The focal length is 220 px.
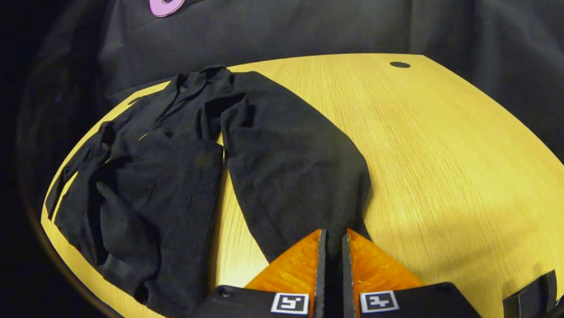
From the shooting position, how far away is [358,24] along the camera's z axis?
54.4 cm

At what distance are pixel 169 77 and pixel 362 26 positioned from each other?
0.81 meters

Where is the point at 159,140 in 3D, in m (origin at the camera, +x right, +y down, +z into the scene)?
(-0.190, -0.032, 0.292)

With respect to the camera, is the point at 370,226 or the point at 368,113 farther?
the point at 368,113

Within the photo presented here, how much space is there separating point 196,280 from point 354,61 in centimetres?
59.5

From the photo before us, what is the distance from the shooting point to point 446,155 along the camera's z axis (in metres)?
0.19

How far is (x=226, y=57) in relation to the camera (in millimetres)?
725

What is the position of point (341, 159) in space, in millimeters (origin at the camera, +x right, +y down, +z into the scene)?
(57, 0, 204)

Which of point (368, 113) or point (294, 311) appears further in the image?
point (368, 113)

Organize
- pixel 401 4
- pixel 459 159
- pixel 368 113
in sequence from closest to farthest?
1. pixel 459 159
2. pixel 368 113
3. pixel 401 4

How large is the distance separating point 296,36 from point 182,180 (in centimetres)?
65.1

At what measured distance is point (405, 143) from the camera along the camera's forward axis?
219 mm

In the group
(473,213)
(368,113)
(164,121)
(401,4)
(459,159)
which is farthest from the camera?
(401,4)

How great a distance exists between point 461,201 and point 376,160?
0.10 m

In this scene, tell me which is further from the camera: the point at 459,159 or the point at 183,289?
the point at 459,159

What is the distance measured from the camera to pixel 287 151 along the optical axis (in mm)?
230

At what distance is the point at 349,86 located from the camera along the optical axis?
0.36m

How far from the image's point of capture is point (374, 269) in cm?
8.8

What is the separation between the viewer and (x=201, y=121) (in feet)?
0.96

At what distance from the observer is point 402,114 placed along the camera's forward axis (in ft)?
0.87

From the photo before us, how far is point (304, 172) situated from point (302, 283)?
129mm

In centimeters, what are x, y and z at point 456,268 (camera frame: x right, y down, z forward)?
(12.7, 9.7, 10.4)

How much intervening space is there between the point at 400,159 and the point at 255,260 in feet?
0.59
